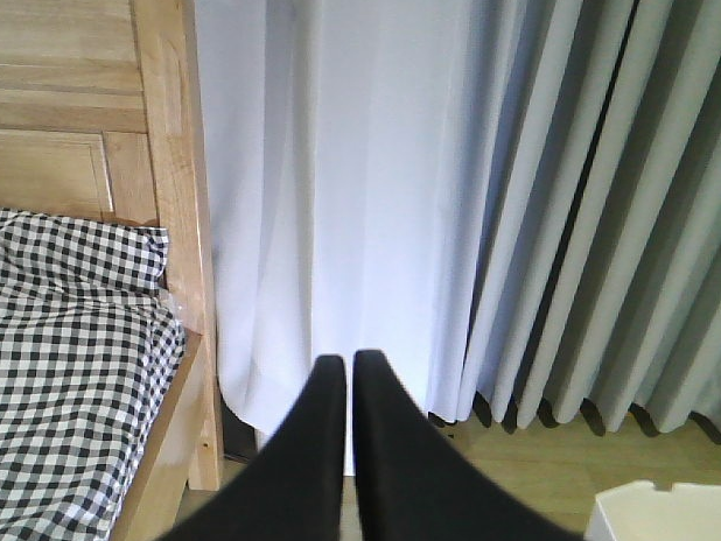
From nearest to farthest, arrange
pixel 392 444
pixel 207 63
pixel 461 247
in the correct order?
pixel 392 444 → pixel 207 63 → pixel 461 247

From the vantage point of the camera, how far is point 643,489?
0.700 m

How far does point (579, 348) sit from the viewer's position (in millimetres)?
1281

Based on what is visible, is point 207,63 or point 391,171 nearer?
point 207,63

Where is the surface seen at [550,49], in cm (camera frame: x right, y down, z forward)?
(30.6, -35.8, 93.4)

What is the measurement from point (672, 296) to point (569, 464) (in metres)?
0.440

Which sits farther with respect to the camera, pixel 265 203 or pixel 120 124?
pixel 265 203

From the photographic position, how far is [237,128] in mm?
935

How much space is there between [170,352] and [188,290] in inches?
4.75

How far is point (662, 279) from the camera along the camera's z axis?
1.184 m

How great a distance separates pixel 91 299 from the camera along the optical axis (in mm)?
801

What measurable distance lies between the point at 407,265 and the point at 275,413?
36.5 centimetres

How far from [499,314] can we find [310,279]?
48.3 cm

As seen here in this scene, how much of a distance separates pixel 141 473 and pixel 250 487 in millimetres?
730

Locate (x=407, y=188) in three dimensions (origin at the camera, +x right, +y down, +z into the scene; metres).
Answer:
(0.079, -0.137, 0.956)

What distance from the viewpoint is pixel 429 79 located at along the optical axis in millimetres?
880

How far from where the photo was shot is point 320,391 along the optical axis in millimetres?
100

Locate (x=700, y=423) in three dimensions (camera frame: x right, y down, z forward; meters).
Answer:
(0.839, 0.378, 1.474)

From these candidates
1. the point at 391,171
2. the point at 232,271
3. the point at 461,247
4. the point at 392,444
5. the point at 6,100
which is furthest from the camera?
the point at 461,247

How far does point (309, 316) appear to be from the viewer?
1001 mm

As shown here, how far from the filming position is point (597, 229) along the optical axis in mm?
1187

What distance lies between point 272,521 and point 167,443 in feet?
2.634

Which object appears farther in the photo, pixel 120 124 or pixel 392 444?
pixel 120 124
